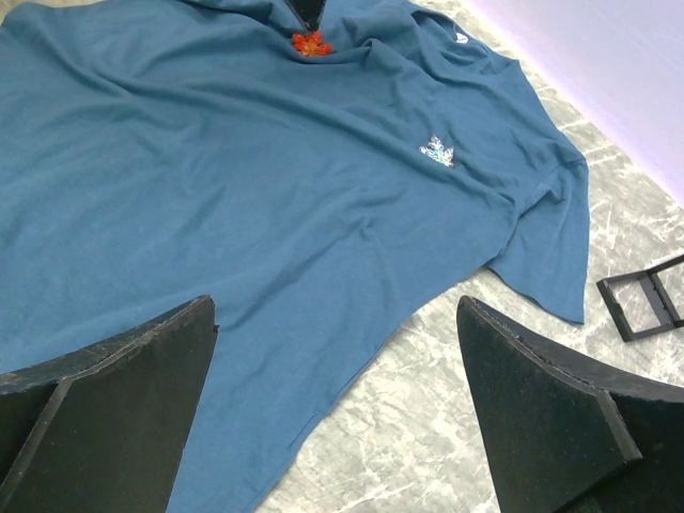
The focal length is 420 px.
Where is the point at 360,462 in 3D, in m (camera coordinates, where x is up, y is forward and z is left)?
(-0.162, 0.327, -0.008)

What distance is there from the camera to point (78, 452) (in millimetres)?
76

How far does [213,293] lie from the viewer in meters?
0.342

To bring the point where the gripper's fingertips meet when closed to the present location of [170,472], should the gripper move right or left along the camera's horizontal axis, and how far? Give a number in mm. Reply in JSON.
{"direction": "left", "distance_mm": 44}

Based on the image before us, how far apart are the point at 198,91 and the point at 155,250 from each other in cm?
17.5

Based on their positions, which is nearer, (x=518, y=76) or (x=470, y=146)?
(x=470, y=146)

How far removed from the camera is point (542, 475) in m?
0.084

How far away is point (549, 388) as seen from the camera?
81 millimetres

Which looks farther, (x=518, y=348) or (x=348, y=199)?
(x=348, y=199)

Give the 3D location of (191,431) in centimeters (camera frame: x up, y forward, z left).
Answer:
(-12.8, 30.2, 11.5)

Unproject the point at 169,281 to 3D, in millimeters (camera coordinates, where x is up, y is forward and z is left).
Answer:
(-22, 341, 147)

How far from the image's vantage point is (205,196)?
0.380m

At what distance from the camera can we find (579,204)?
49.2cm

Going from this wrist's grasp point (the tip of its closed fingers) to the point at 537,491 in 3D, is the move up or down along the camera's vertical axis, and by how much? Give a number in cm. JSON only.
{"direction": "down", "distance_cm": 3.1}

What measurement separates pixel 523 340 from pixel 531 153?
0.458 metres

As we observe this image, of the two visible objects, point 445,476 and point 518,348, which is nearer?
point 518,348

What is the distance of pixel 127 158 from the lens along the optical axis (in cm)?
37.6

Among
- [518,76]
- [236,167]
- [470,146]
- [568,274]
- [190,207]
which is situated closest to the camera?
[190,207]

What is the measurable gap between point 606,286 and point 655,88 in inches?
10.36

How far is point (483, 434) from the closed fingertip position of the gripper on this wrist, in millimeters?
62

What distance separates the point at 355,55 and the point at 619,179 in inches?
14.73

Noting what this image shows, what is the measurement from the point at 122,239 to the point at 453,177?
1.073 feet

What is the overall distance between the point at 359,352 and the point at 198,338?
0.776 feet

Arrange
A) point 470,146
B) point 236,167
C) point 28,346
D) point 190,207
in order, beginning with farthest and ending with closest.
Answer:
point 470,146 > point 236,167 > point 190,207 > point 28,346

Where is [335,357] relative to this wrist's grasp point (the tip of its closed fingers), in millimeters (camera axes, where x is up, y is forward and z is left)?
(-67, 200, 7)

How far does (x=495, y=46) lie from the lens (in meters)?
0.587

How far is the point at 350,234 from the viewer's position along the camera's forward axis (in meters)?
0.399
